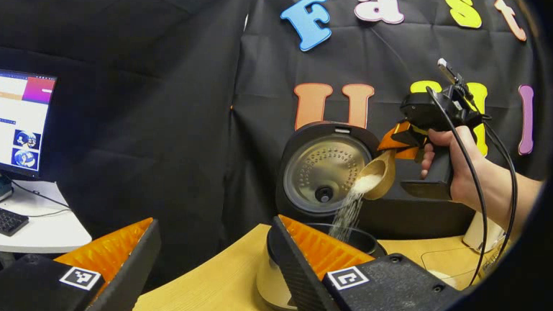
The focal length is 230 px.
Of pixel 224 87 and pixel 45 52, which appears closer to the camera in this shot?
pixel 45 52

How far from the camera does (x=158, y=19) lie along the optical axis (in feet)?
2.040

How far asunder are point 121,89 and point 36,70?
319mm

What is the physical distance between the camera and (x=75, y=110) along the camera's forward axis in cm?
48.1

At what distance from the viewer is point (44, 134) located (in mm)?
292

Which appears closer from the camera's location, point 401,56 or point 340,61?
point 401,56

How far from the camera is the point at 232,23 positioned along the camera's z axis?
940mm

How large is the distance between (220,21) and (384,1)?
789 mm

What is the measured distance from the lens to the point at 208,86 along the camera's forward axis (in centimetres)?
88.0

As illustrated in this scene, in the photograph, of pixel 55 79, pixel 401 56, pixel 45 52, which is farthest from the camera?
pixel 401 56

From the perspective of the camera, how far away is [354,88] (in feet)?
2.635

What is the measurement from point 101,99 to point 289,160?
2.035ft

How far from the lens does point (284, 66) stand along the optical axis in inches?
37.35

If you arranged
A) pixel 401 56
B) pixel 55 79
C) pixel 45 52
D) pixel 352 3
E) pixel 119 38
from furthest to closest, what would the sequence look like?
pixel 352 3 → pixel 401 56 → pixel 119 38 → pixel 45 52 → pixel 55 79

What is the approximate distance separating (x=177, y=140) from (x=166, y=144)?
0.049m

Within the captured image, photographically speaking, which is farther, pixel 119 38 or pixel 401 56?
pixel 401 56

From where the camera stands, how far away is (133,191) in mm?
690

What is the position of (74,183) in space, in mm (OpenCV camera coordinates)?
(-632, 137, 517)

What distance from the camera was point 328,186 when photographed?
0.488 metres

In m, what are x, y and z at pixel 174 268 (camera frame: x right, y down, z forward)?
(-0.397, 0.582, 0.811)

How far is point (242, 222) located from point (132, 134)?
599 mm

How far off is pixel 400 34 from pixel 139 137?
3.602 feet

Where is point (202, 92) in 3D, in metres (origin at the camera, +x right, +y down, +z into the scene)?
(-0.298, -0.292, 0.860)
